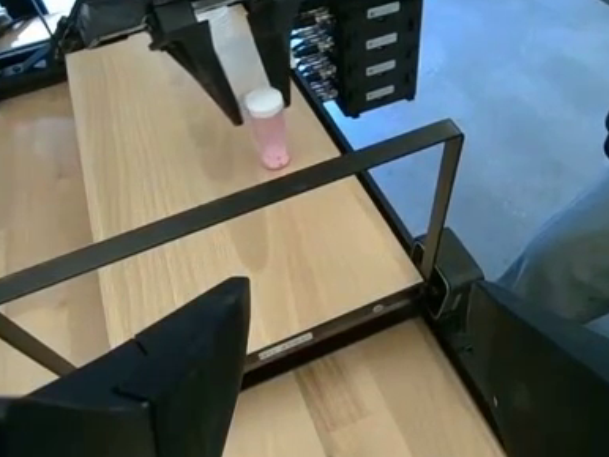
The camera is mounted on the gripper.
Question: Quick check: fingertips to the pink bottle, along the approach axis, how far?
Answer: 10.6 inches

Question: Say whether the arm needs to shift left or right to align with the pink bottle.
Answer: left

